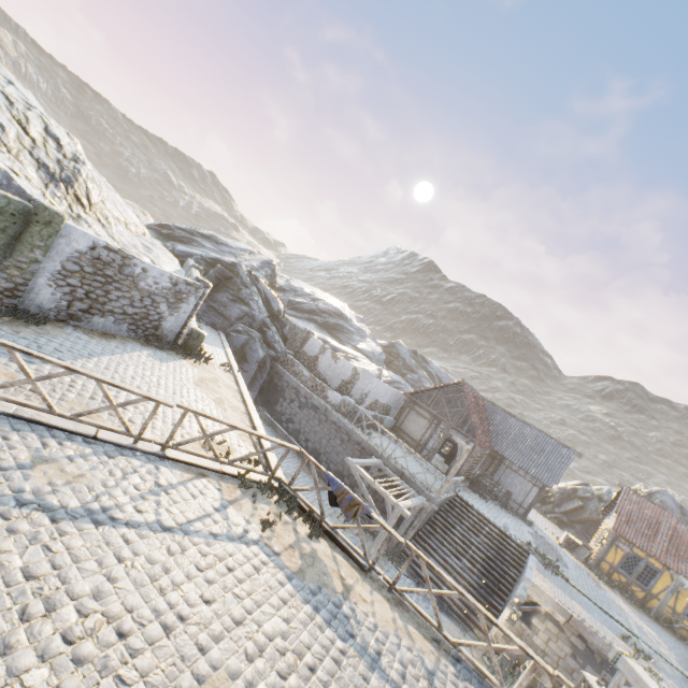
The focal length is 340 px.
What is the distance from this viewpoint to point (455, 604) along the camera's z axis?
15.3 m

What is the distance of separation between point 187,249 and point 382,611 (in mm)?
27485

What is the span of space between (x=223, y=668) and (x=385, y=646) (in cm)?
339

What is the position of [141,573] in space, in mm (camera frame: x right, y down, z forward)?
(-3017, 3417, 5121)

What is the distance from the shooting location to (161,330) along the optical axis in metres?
14.3

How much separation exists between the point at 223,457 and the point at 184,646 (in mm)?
4662

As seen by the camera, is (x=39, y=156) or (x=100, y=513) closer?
(x=100, y=513)

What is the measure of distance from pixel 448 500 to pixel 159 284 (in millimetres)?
18453

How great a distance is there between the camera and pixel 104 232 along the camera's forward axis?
16297mm

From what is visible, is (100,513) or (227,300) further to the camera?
(227,300)

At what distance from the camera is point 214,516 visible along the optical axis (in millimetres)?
7074

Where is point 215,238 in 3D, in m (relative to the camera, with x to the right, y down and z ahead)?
(-11.88, -9.79, 31.81)

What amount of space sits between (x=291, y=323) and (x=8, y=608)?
2444cm

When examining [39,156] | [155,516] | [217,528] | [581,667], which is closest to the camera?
[155,516]

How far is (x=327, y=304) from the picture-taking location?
38094 millimetres

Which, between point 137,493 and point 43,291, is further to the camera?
point 43,291

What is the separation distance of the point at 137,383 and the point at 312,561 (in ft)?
23.4

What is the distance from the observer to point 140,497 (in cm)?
643

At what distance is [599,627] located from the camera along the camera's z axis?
13805mm

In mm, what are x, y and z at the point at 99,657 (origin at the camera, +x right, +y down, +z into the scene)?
(-2809, 3599, 3951)

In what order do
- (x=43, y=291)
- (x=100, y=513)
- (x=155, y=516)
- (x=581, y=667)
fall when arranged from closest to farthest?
1. (x=100, y=513)
2. (x=155, y=516)
3. (x=43, y=291)
4. (x=581, y=667)

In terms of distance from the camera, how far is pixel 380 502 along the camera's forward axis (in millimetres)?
18000

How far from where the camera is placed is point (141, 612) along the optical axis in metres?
4.64
